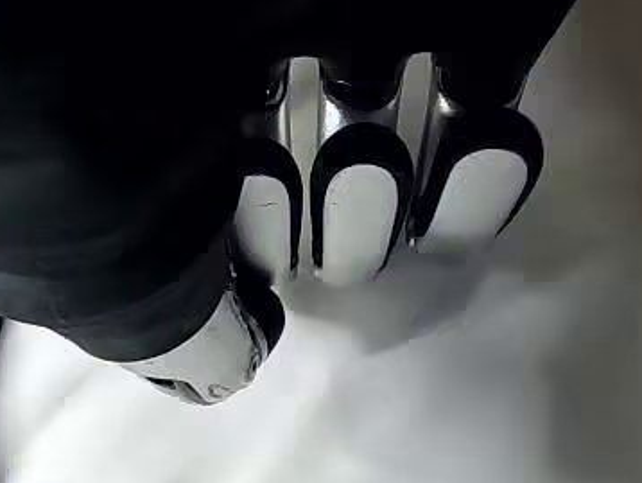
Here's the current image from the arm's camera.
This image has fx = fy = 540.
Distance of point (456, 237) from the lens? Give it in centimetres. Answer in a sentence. Point (456, 237) has a depth from the camera of 10.8 centimetres.
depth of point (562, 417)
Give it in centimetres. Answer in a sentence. By my estimate, point (562, 417) is 10.5 centimetres from the camera.
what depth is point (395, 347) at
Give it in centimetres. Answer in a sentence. Point (395, 347) has a depth from the camera of 11.5 centimetres.
